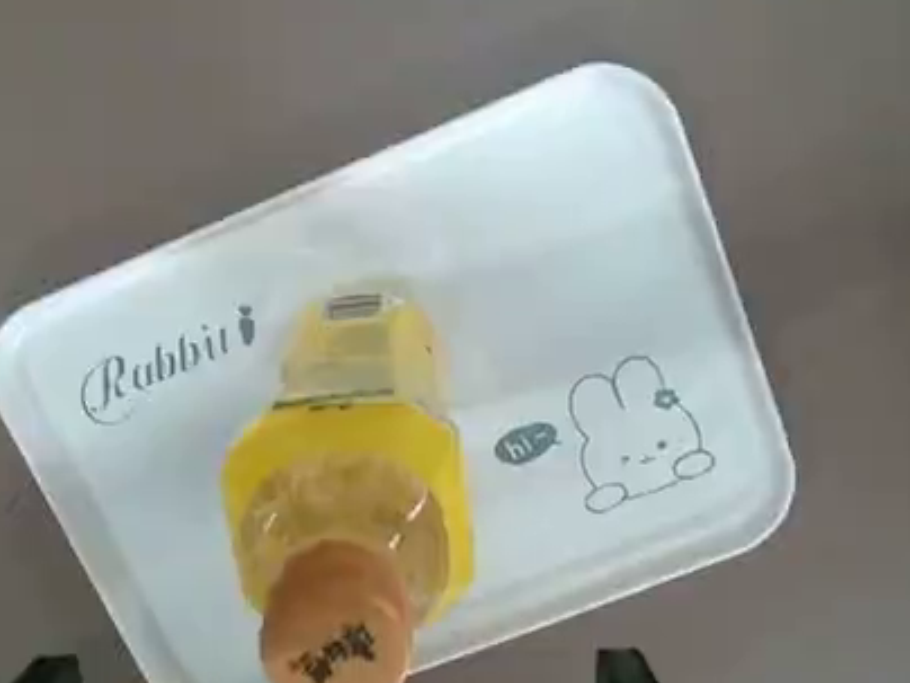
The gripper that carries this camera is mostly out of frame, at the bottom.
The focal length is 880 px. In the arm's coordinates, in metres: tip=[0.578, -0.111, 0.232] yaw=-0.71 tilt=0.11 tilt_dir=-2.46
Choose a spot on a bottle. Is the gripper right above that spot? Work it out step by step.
Bottle: at (343, 488)
Going straight down, the gripper lands at: (350, 629)
Gap right in the picture: about -0.003 m
Gap up in the picture: about 0.016 m
Picture right, in the arm's axes = (cos(yaw), sin(yaw)) = (cos(-0.71), sin(-0.71)) = (0.758, -0.652)
Picture up, in the arm's axes = (-sin(yaw), cos(yaw)) = (0.652, 0.758)
Move = gap right * picture right + gap up * picture up = -0.003 * (0.758, -0.652) + 0.016 * (0.652, 0.758) = (0.008, 0.014) m
Goal = tip + move = (0.578, -0.111) + (0.008, 0.014) = (0.586, -0.097) m
Distance to move = sqrt(0.008^2 + 0.014^2) = 0.016 m
Lined up (within 0.02 m)? 0.016 < 0.02, so yes
